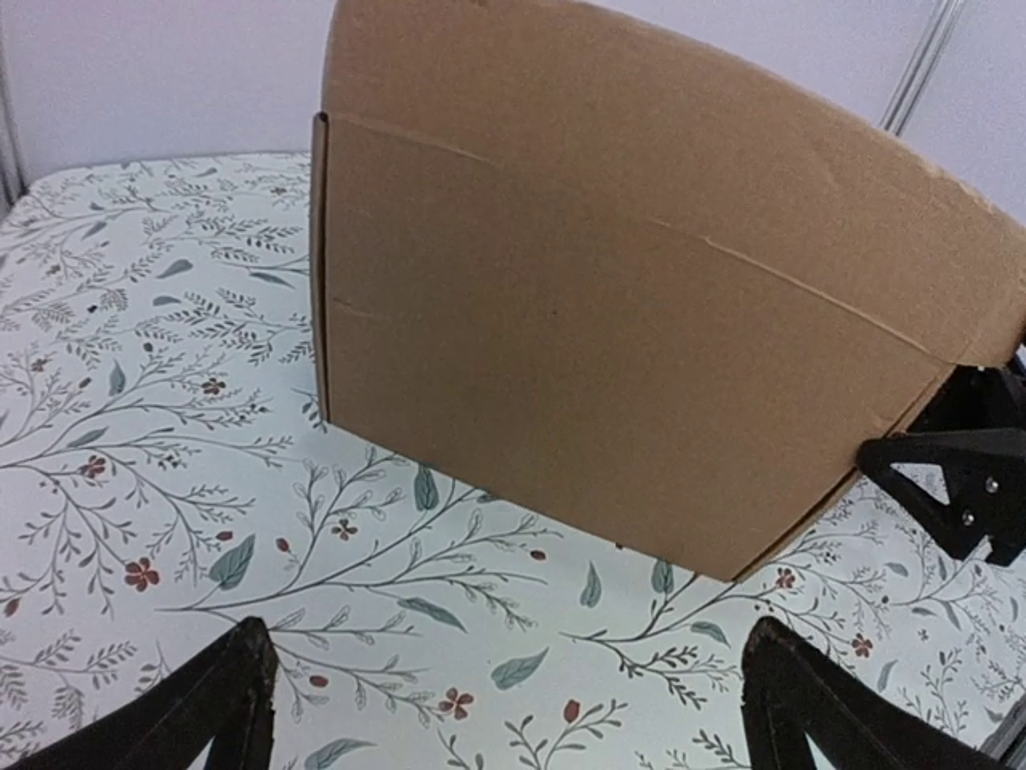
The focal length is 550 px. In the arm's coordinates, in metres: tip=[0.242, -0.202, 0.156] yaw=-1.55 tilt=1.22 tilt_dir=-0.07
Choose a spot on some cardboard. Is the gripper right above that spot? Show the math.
Cardboard: pixel (632, 284)
Where the gripper would land: (424, 740)
Offset right in the image ≈ 0.046 m
Offset up in the image ≈ 0.131 m
Image right, in the arm's axes = (cos(yaw), sin(yaw)) = (cos(-1.55), sin(-1.55)) = (0.021, -1.000)
Image up, in the arm's axes = (-sin(yaw), cos(yaw)) = (1.000, 0.021)
Move = offset right * image right + offset up * image up = 0.046 * (0.021, -1.000) + 0.131 * (1.000, 0.021) = (0.132, -0.043) m
New position = tip + move = (0.242, -0.202) + (0.132, -0.043) = (0.374, -0.245) m
Length of the move = sqrt(0.132^2 + (-0.043)^2) = 0.139 m
Lined up (within 0.02 m)? 0.139 >= 0.02, so no
